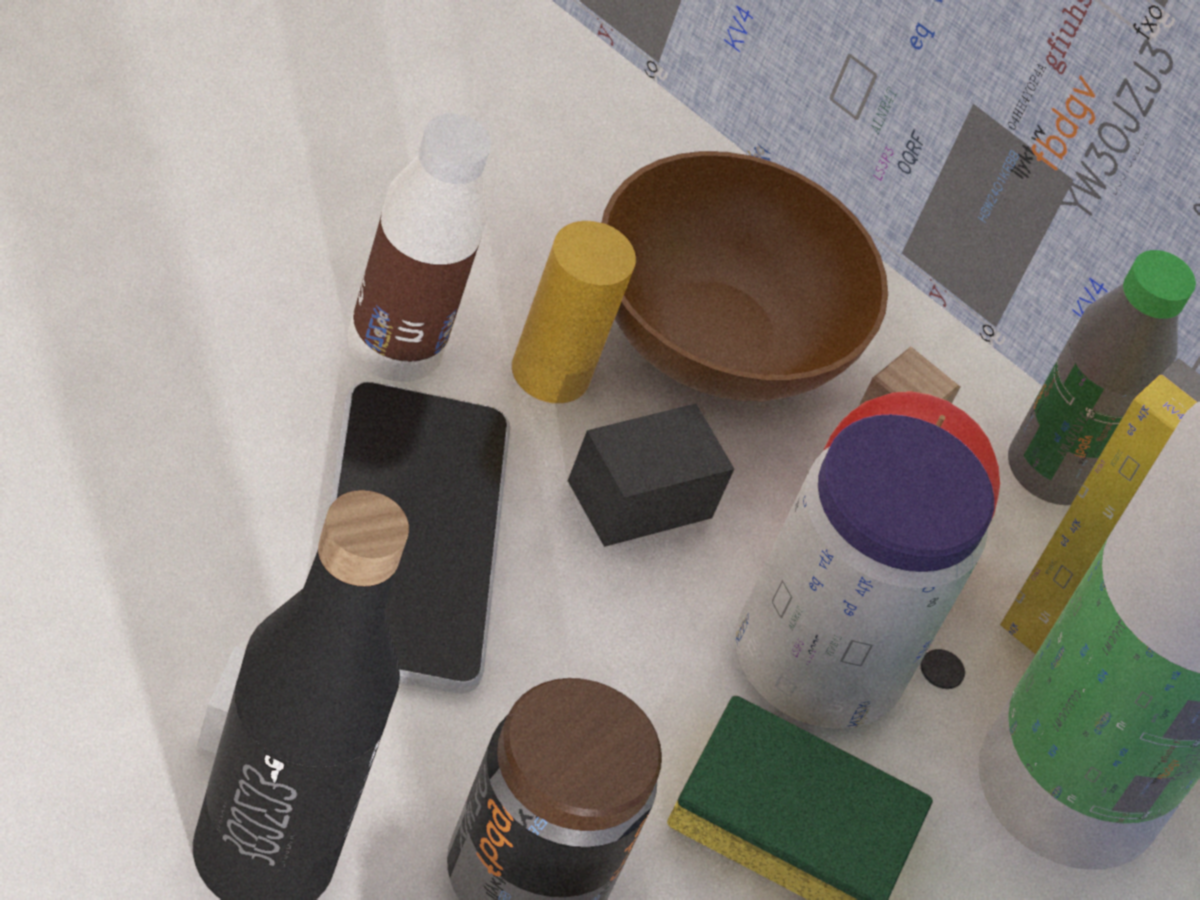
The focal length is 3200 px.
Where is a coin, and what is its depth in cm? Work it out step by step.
Location: (942, 669)
Endpoints: (923, 659), (963, 679)
Apparent size = √((963 - 923)² + (679 - 659)²) = 45 px
Real size ≈ 2.0 cm
Distance = focal length × real size / apparent size = 3200 × 2.0 / 45 = 142.2 cm
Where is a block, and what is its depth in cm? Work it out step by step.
Location: (650, 474)
Endpoints: (575, 494), (725, 454)
Apparent size = √((725 - 575)² + (494 - 454)²) = 155 px
Real size ≈ 7.1 cm
Distance = focal length × real size / apparent size = 3200 × 7.1 / 155 = 146.6 cm
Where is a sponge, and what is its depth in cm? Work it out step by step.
Location: (799, 808)
Endpoints: (699, 759), (903, 865)
Apparent size = √((903 - 699)² + (865 - 759)²) = 230 px
Real size ≈ 9.8 cm
Distance = focal length × real size / apparent size = 3200 × 9.8 / 230 = 136.3 cm
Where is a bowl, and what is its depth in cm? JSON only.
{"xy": [745, 275], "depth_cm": 157.8}
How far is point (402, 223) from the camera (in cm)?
141.5
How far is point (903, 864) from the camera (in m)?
1.364
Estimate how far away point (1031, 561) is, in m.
1.517
